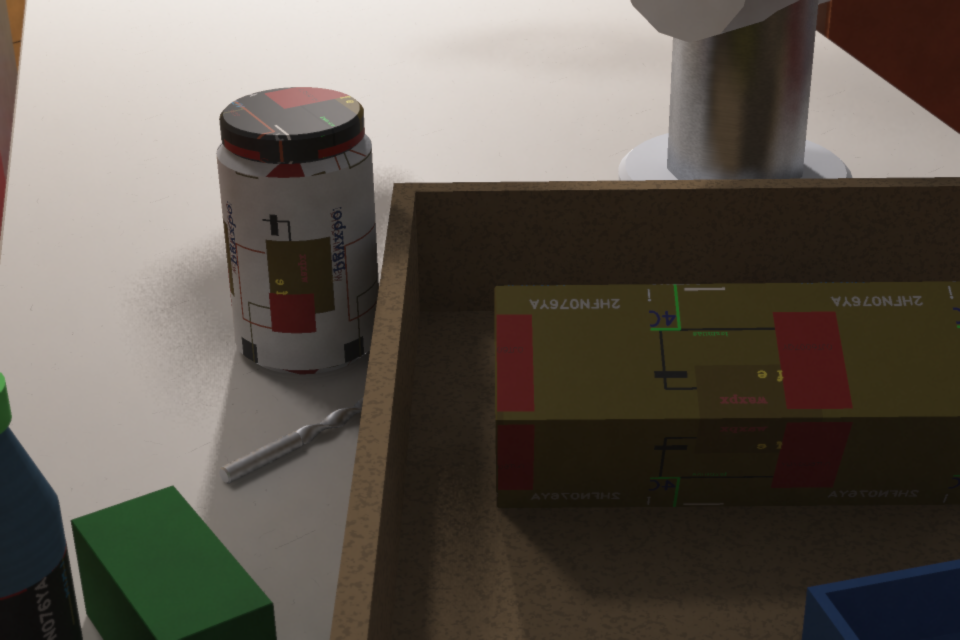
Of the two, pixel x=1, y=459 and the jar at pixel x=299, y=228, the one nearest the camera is pixel x=1, y=459.
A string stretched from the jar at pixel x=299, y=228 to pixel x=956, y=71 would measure 1.442 m.
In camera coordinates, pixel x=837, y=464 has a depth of 0.661 m.
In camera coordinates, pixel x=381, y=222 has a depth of 0.969 m.
